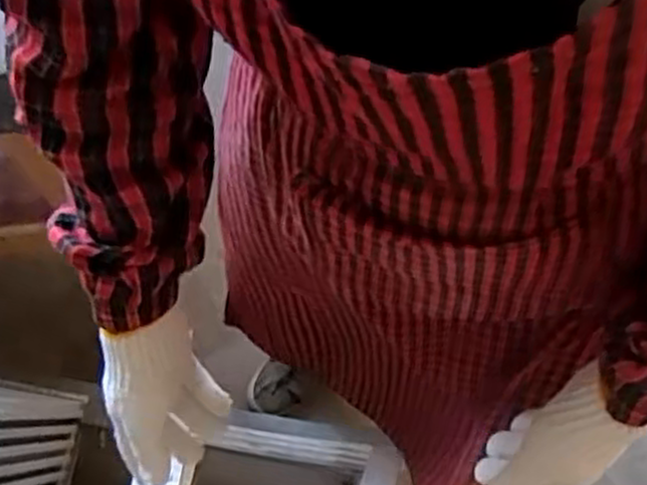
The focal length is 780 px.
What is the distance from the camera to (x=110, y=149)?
16.37 inches

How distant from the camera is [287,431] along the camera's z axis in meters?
1.011

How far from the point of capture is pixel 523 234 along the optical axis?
0.421 metres

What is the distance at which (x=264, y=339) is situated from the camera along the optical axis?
90.3cm

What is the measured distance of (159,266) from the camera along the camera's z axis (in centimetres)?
47.1

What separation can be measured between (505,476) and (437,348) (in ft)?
0.447

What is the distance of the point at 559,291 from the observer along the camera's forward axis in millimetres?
495

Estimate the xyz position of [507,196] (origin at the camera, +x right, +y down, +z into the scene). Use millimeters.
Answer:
(93, -20, 409)

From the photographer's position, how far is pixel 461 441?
682 mm

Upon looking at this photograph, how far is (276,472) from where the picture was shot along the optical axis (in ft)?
3.563

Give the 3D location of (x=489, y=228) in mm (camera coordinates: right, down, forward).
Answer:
(87, -4, 421)

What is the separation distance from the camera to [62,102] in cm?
39.1

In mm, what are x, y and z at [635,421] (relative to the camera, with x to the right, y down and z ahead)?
(182, 106, 451)
